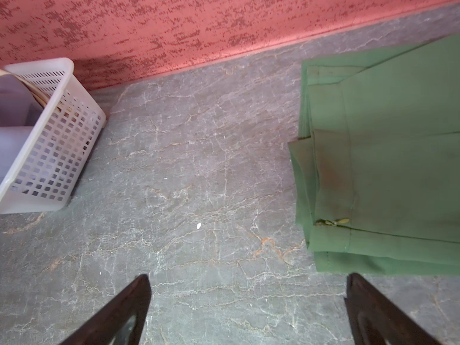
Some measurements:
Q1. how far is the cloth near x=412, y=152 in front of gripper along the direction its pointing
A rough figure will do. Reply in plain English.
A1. Measured along the approach axis, the fingertips are short of the cloth near x=412, y=152 by 12 cm.

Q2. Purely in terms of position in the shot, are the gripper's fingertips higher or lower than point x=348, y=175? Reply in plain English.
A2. In the shot, the gripper's fingertips appear lower than point x=348, y=175.

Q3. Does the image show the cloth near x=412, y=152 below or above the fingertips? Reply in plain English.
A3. The cloth near x=412, y=152 appears above the fingertips in the image.

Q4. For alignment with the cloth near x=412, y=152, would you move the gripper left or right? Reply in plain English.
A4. Relative to the end effector, the cloth near x=412, y=152 falls on the right.

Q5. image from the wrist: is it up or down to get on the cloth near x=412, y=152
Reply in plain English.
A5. For pointing at the cloth near x=412, y=152, the required shift in the wrist image is up.

